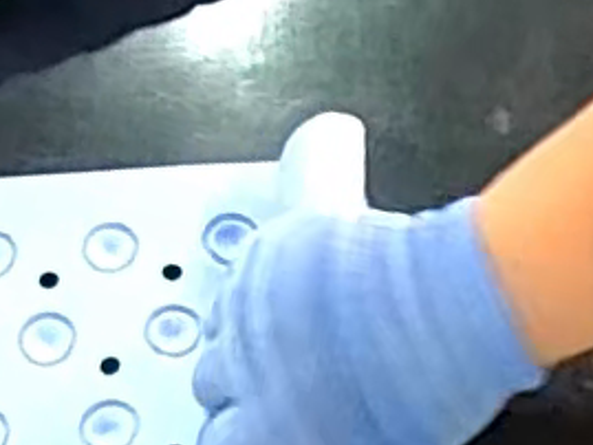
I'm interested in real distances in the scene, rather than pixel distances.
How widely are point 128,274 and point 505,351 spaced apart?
16.2cm

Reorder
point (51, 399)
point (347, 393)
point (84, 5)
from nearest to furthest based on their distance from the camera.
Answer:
1. point (347, 393)
2. point (51, 399)
3. point (84, 5)

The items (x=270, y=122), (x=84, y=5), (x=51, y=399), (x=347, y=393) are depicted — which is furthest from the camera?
(x=84, y=5)

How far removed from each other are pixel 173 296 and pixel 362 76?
13.4 centimetres

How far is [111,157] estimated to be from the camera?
1.689ft

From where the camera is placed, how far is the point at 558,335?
41.0 centimetres

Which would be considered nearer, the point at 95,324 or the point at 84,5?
the point at 95,324

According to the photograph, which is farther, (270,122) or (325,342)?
(270,122)

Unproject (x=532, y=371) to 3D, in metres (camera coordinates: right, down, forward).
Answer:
(0.078, 0.049, 0.418)

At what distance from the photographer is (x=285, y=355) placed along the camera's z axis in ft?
1.353

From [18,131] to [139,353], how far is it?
4.64 inches

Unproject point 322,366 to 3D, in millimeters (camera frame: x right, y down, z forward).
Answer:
(8, 47, 409)

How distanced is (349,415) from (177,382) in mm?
92

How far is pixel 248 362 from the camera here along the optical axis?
42.0cm

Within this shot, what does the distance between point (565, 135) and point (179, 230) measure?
17.4 centimetres

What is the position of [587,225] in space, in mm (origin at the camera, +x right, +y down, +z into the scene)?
(92, 1, 397)

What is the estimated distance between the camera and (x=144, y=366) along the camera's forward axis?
480mm

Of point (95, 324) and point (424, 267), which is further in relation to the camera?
point (95, 324)

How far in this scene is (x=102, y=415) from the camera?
18.57 inches

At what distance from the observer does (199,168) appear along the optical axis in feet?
1.692

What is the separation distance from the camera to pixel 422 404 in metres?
0.412

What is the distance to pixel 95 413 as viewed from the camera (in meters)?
0.472

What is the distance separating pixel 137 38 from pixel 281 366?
20.4cm
